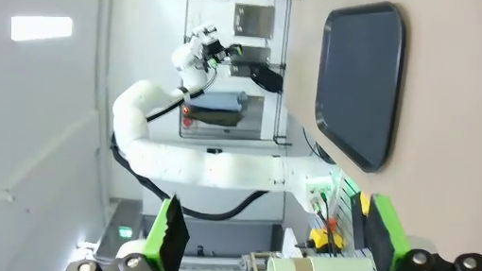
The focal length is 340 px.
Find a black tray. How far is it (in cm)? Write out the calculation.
Position in the image: (365, 36)
Opposite edges: (350, 159), (368, 5)
Span in pixels = √((368 - 350)² + (159 - 5)²) = 155 px
Actual span ≈ 26.5 cm
Depth = focal length · actual span / span in pixels = 340 · 26.5 / 155 = 58.1 cm
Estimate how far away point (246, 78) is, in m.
4.350
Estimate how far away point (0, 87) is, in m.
1.881
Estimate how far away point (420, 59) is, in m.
0.412
